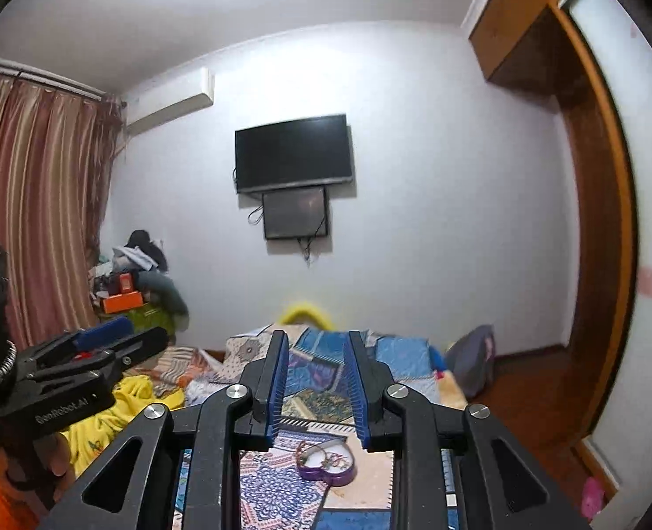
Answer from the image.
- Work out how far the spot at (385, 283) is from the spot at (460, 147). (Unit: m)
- Around 1.00 meters.
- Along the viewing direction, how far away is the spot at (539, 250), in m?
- Around 1.46 meters.
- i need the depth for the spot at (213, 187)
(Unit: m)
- Around 1.69 meters.
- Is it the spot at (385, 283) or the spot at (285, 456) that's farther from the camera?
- The spot at (385, 283).
